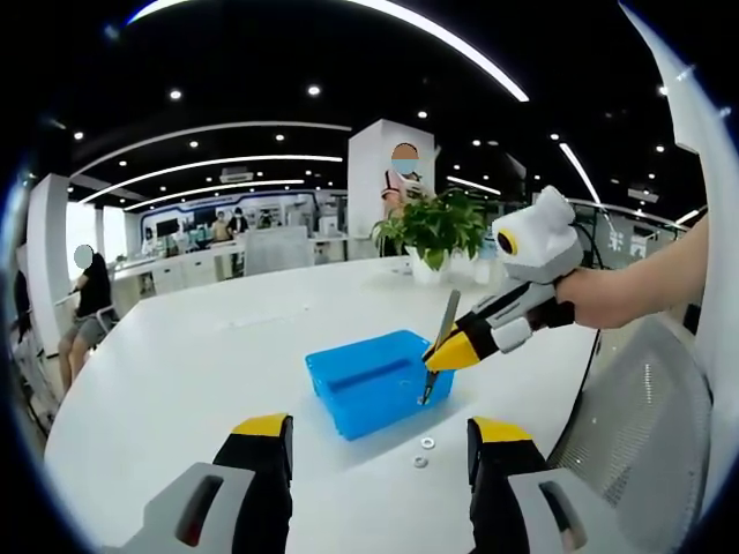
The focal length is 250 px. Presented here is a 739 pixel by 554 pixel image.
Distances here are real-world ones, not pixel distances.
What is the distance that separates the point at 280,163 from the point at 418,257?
484.0 centimetres

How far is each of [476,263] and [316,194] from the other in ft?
15.39

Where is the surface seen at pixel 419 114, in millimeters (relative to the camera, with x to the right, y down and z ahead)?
(521, -2583, 2672)

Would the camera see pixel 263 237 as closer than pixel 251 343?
No

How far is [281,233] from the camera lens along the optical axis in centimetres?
154.6

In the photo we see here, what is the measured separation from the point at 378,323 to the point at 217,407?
0.37 metres

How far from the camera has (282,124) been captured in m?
2.79

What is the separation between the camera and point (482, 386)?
12.53 inches

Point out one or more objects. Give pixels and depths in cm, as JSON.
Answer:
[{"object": "potted plant", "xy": [433, 232], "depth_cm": 72.2}, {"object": "container", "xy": [375, 380], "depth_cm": 33.6}]

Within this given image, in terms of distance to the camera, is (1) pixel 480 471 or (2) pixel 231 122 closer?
(1) pixel 480 471

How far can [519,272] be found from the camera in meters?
0.21

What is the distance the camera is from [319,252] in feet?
12.00

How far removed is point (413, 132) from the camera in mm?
2825

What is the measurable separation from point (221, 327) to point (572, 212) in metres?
0.66

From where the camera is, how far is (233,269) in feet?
8.80

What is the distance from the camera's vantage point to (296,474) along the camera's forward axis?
0.18m

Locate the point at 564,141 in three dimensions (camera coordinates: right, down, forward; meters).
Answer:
(2.730, -2.376, 2.308)
